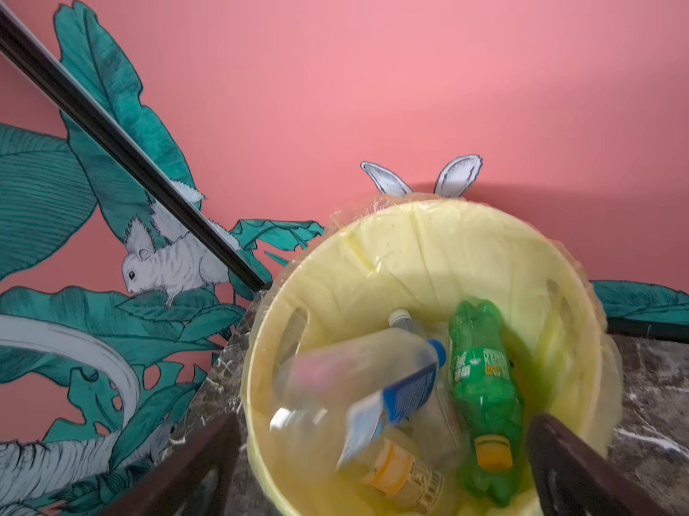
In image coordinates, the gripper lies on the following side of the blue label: left.
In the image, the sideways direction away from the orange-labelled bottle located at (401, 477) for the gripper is left.
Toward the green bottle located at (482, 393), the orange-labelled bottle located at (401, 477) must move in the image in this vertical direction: up.
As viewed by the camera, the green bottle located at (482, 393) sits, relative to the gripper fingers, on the right.
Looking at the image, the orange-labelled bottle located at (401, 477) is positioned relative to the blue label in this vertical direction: down.
